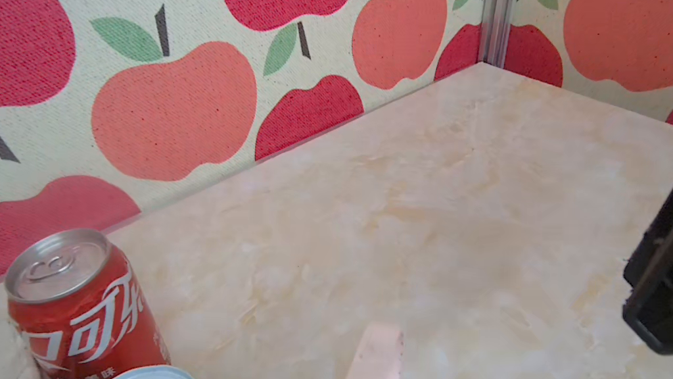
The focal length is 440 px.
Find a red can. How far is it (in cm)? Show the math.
Position in the image: (79, 310)
Edges: (44, 238), (113, 376)
Size in the image = sqrt((113 - 44)^2 + (376 - 238)^2) = 154 px
Physical size: about 8.5 cm
Depth = focal length * physical size / size in the image = 440 * 8.5 / 154 = 24.3 cm
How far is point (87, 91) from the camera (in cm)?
42.6
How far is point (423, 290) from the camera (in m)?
0.365
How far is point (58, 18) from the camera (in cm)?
38.9
